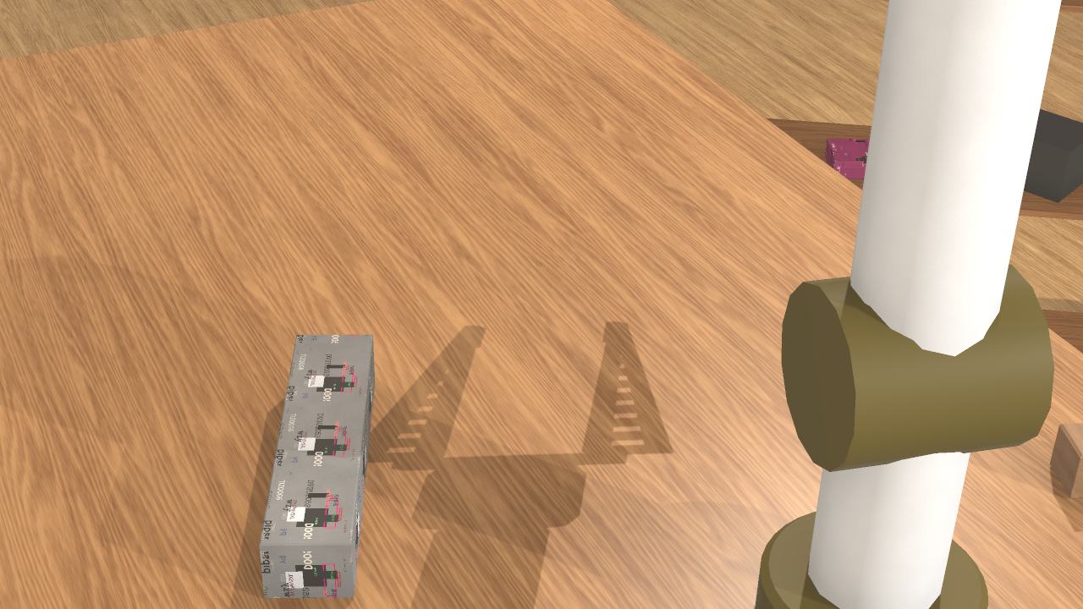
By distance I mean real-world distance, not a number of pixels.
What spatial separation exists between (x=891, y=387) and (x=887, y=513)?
0.082m

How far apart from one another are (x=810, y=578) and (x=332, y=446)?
0.871 ft

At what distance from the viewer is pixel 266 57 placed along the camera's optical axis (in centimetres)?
138.5

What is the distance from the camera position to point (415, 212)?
116.1 cm

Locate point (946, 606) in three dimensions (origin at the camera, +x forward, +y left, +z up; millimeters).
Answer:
(775, -197, -147)

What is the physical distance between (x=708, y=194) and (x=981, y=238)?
545 millimetres

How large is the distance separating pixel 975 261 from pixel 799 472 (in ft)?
0.926

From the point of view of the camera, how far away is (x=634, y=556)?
2.797ft

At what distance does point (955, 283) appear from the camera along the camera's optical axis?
2.180 feet

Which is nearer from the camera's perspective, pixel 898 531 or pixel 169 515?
pixel 898 531

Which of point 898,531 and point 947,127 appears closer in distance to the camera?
point 947,127

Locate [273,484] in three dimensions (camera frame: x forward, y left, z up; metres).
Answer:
(0.839, 0.141, -0.095)

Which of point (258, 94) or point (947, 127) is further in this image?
point (258, 94)

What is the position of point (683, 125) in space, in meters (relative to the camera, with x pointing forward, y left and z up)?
(1.291, -0.115, 0.145)

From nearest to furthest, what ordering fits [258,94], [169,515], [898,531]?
[898,531]
[169,515]
[258,94]

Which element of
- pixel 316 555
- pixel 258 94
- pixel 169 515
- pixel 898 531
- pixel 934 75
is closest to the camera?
pixel 934 75

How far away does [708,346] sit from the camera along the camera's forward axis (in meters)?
1.023

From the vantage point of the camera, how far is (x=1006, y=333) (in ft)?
2.263

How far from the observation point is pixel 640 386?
984 millimetres

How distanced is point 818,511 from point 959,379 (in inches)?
4.65

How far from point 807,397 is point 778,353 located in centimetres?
29.2

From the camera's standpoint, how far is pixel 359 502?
2.799 feet

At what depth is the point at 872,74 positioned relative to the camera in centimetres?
342.8
